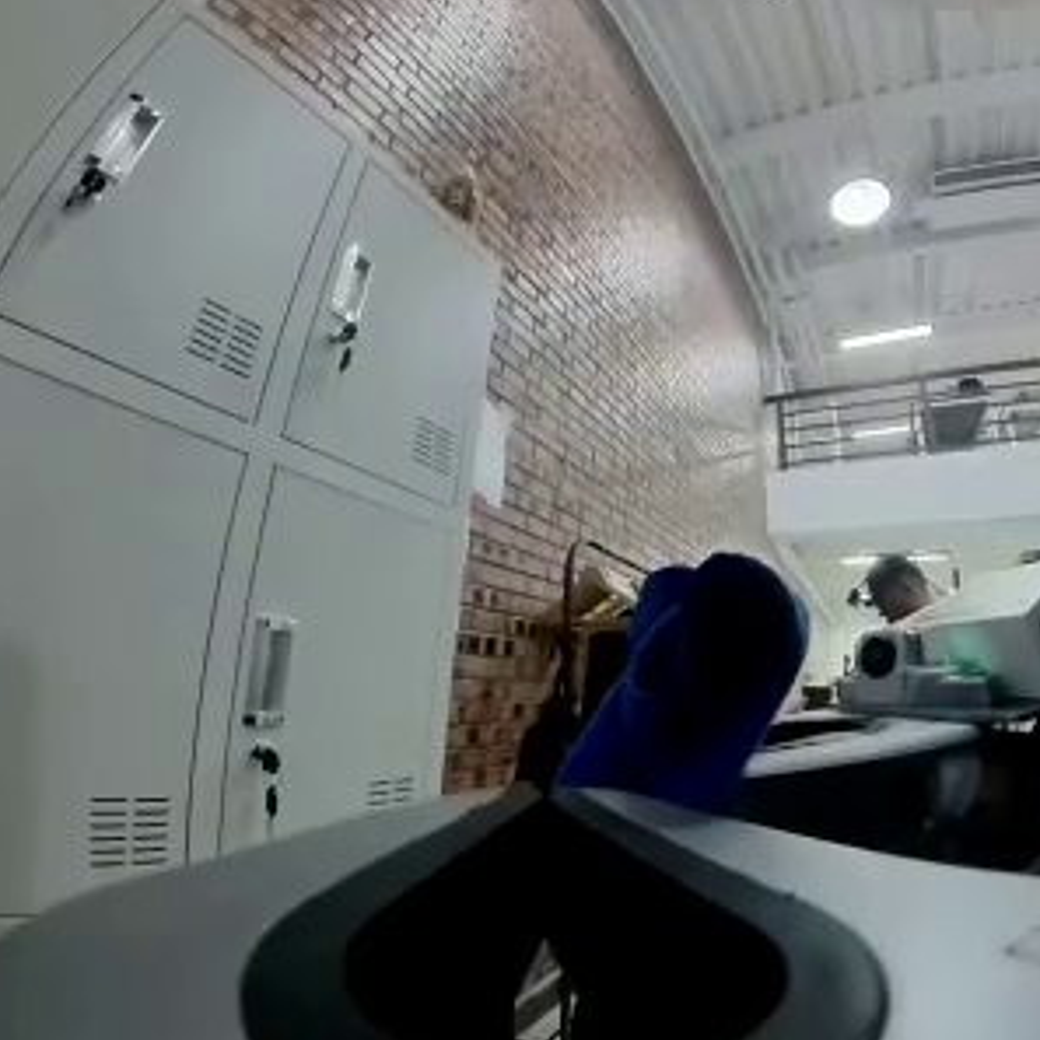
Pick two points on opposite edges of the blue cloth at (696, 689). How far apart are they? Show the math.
Actual size ≈ 3.3 cm
Edges: (630, 659), (767, 721)
Size in the image = √((767 − 630)² + (721 − 659)²) = 150 px
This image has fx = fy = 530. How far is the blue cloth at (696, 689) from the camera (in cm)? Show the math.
Depth = focal length × actual size / size in the image = 530 × 3.3 / 150 = 11.7 cm
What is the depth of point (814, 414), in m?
4.91
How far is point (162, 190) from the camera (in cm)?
38.0
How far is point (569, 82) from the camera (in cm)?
209.3
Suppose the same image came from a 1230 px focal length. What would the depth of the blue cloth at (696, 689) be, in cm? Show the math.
Depth = focal length × actual size / size in the image = 1230 × 3.3 / 150 = 27.1 cm
